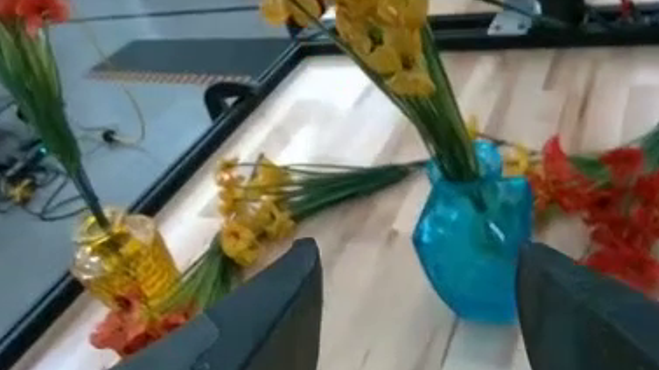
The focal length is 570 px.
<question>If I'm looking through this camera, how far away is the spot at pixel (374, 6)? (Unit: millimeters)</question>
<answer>245mm.</answer>
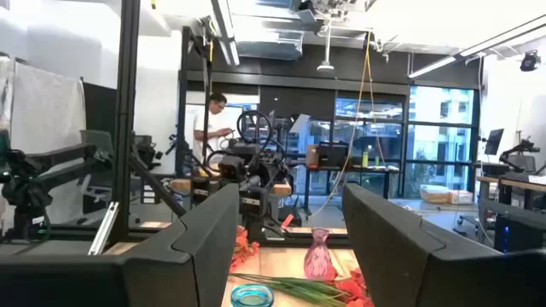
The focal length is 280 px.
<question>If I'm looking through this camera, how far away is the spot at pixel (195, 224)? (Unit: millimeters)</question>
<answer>71mm.</answer>
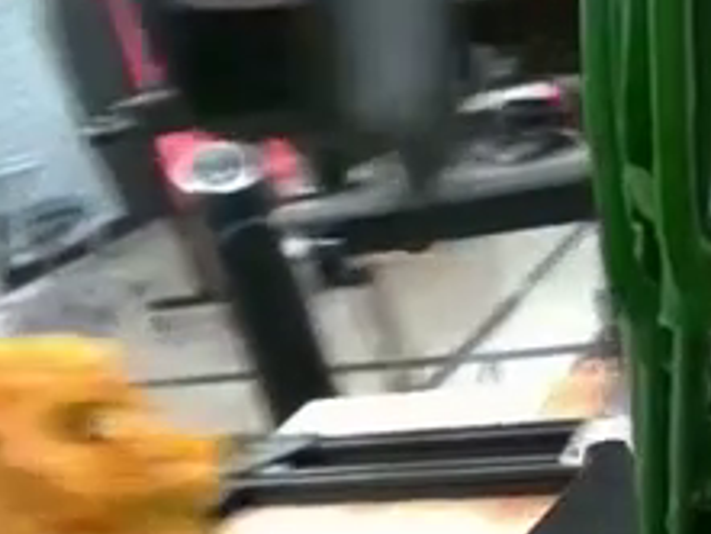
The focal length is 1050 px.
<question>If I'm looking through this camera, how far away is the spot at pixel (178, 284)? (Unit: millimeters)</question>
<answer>5216mm.</answer>
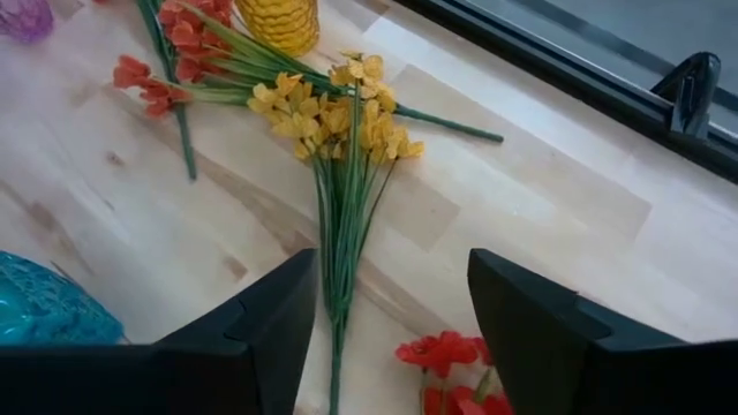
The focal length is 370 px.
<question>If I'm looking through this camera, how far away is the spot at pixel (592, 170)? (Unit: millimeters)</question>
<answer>287mm.</answer>
